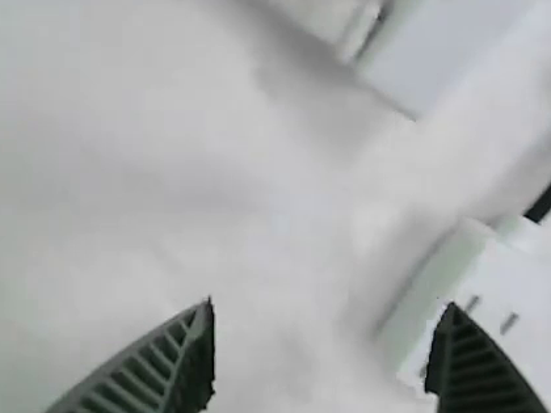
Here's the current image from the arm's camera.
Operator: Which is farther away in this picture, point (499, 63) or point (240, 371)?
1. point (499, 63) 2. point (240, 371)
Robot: 2.
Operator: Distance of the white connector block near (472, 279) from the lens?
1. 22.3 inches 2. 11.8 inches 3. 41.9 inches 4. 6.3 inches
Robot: 4.
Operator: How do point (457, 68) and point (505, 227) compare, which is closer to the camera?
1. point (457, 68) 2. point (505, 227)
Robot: 1.
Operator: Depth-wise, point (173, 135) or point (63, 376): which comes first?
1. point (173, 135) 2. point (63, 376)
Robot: 1.
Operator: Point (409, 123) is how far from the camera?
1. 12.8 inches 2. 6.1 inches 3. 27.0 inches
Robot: 2.
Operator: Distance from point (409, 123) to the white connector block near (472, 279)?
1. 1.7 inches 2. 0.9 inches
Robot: 1.
